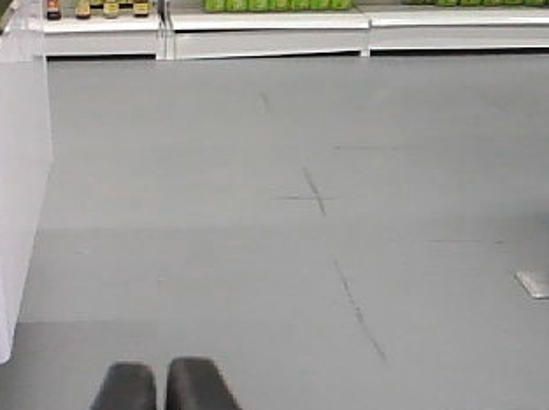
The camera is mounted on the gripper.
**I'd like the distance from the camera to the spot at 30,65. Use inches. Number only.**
57.5

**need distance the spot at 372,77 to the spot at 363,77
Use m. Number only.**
0.037

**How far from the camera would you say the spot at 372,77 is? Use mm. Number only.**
3712

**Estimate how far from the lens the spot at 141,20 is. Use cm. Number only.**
386.1

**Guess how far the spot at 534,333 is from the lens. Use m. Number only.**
1.925

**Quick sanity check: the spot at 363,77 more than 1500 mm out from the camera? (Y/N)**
Y

